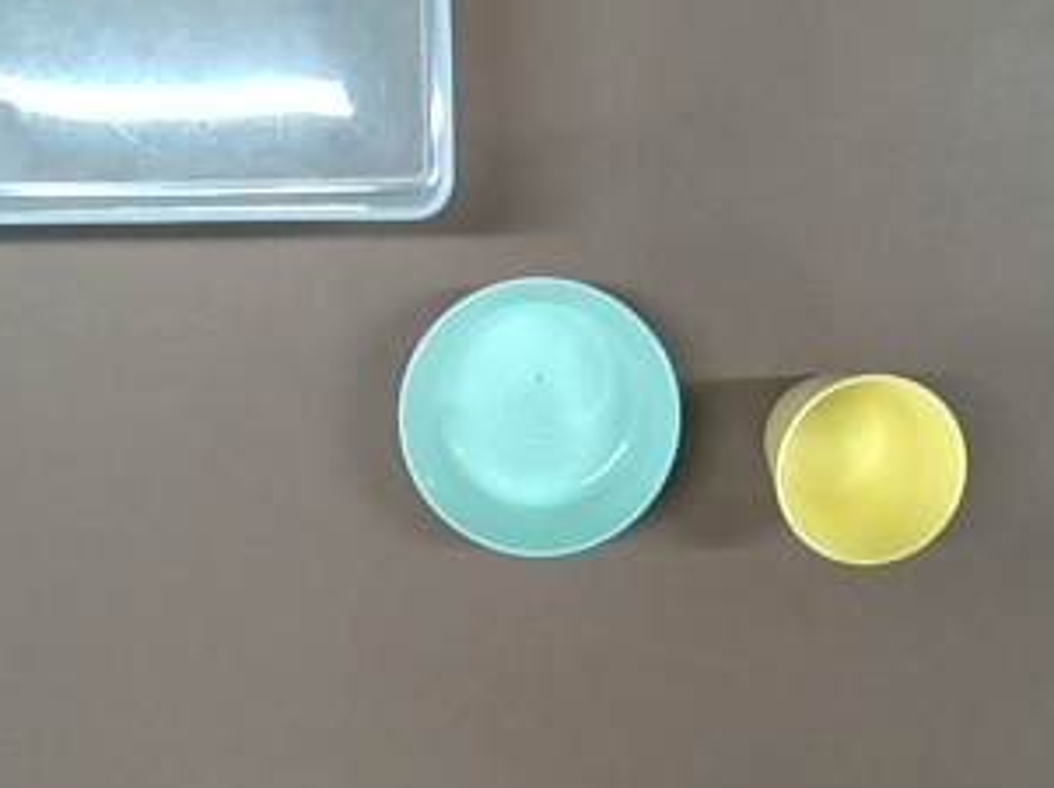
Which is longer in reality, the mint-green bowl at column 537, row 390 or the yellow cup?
the mint-green bowl

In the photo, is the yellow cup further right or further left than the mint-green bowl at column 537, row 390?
right

